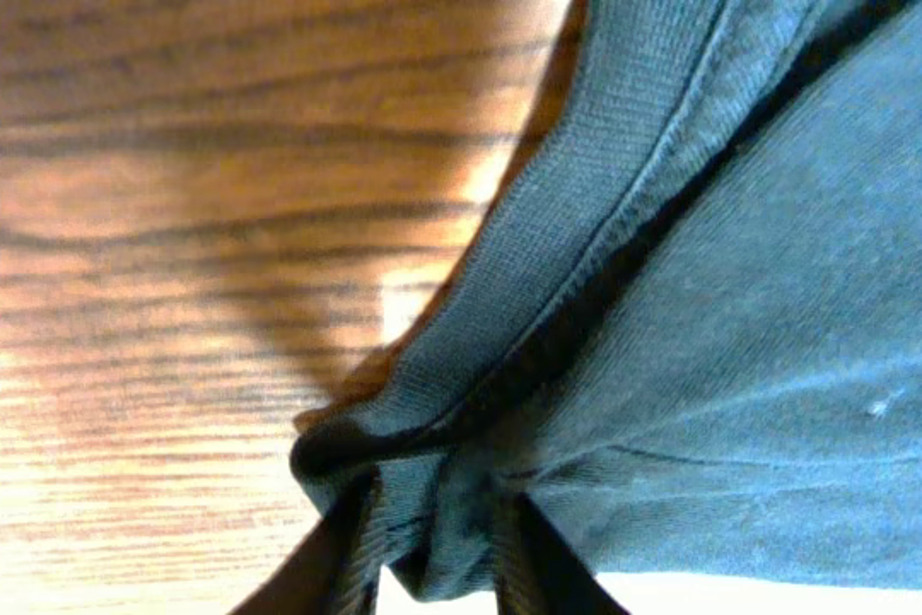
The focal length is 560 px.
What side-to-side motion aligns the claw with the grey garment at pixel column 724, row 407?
46 millimetres right
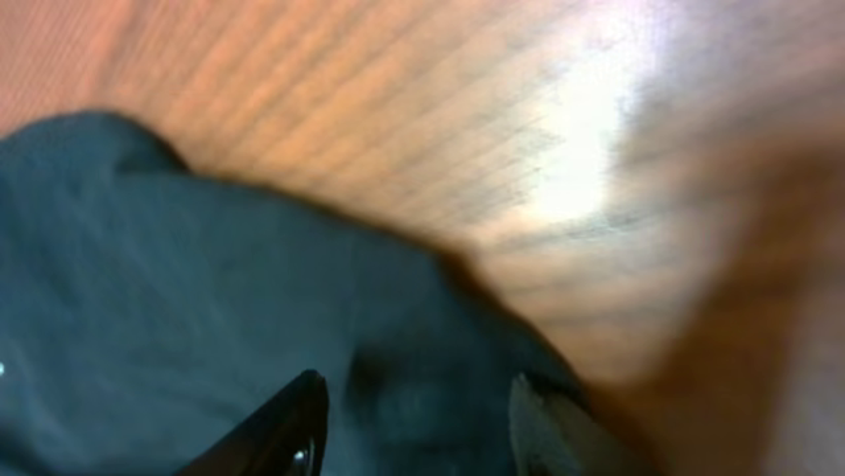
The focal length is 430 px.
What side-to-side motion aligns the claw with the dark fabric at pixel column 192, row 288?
83 millimetres left
